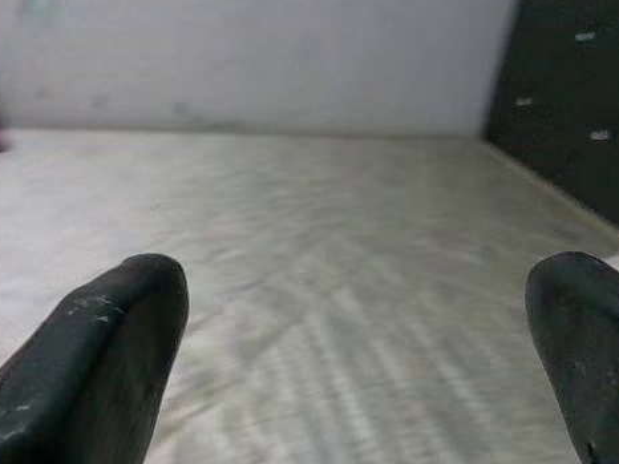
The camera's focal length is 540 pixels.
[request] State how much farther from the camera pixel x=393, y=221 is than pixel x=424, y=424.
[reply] 42.4cm
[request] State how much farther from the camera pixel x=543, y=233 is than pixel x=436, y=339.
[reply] 32.3cm
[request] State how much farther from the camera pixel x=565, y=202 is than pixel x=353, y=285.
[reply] 36.9cm
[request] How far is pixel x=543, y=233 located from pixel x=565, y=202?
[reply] 19.1cm
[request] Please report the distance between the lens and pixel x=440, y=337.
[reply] 72.2cm
